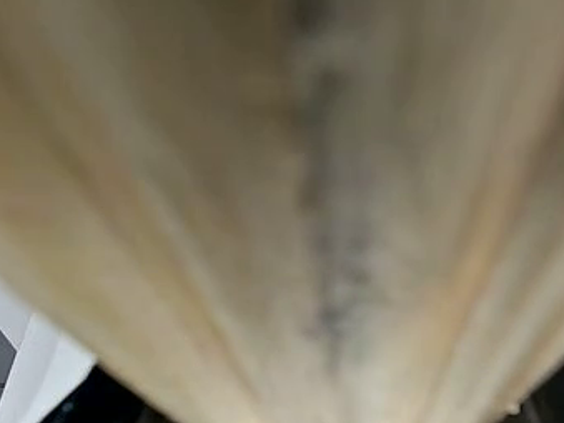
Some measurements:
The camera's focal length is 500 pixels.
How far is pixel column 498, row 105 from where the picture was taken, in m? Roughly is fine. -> ~0.05 meters
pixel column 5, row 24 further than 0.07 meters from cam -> no
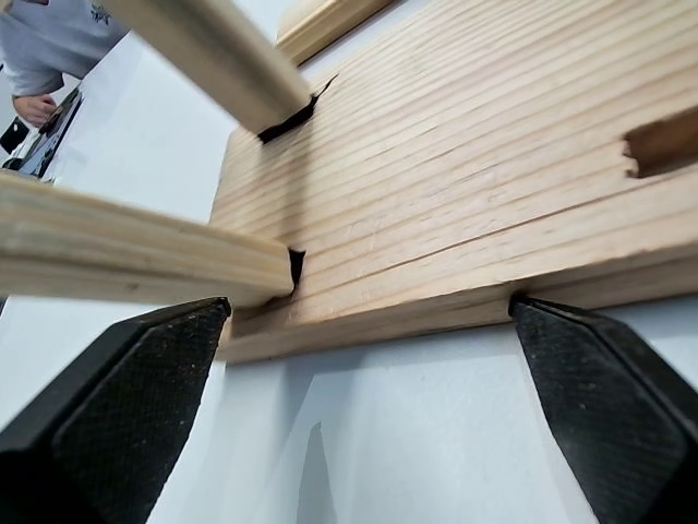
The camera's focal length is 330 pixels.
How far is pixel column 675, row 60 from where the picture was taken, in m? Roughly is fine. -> ~0.08 meters
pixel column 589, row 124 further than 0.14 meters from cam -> no
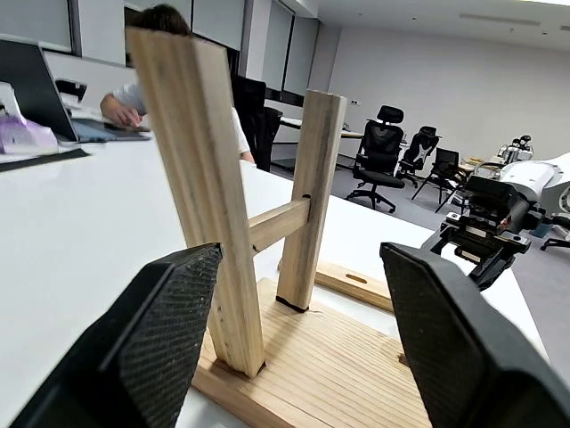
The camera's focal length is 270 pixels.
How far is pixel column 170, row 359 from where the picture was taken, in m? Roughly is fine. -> ~0.06 meters
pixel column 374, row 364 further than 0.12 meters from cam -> yes
